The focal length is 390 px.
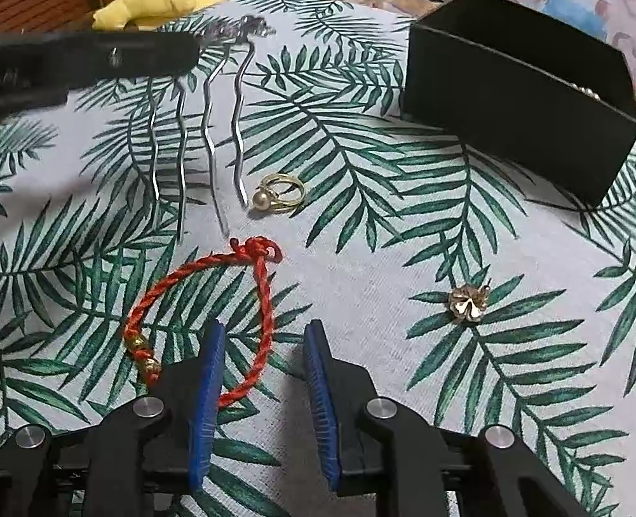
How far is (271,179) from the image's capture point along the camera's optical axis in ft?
0.591

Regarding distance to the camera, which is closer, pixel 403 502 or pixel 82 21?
pixel 403 502

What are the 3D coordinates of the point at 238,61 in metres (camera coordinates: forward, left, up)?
(0.257, 0.055, 0.144)

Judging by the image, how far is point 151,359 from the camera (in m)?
0.126

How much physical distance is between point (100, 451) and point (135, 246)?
0.115 metres

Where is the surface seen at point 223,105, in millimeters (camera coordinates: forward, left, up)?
(220, 56, 93)

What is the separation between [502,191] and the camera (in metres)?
0.178

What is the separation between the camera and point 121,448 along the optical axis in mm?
60

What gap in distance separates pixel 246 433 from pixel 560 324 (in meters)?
0.125

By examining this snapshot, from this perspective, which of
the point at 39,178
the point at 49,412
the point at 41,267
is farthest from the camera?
the point at 39,178

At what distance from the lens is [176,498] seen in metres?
0.099

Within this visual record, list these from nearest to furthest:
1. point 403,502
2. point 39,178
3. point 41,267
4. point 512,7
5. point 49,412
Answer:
point 403,502
point 49,412
point 41,267
point 39,178
point 512,7

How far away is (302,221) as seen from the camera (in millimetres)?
165

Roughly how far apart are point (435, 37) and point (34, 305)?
0.226 meters

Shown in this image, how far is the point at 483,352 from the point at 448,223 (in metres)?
0.060

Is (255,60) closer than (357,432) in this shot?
No

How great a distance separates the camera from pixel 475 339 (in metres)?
0.134

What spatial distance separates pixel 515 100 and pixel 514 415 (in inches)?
5.55

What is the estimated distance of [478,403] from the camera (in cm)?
12.0

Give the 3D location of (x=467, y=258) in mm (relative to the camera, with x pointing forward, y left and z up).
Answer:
(154, -62, -1)

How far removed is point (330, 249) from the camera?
157 millimetres

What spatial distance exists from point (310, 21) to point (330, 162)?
0.670 ft

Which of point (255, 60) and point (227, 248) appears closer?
point (227, 248)
